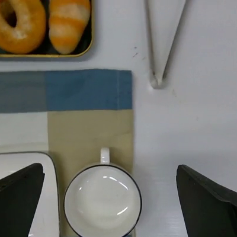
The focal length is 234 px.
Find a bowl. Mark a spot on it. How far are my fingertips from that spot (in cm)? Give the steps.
Where the fingertips would meet: pixel (108, 170), depth ≈ 14.9 cm
Bowl: pixel (110, 178), depth ≈ 34.6 cm
Forward = object depth - fingertip depth = 34.6 - 14.9 = 19.7 cm
Right of the fingertips ≈ -0.4 cm
Down from the fingertips ≈ 3.7 cm
Distance = √(forward² + right² + down²) = √(19.7² + (-0.4)² + 3.7²) = 20.0 cm
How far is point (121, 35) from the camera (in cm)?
36.9
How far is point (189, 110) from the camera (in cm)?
37.5
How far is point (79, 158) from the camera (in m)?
0.357
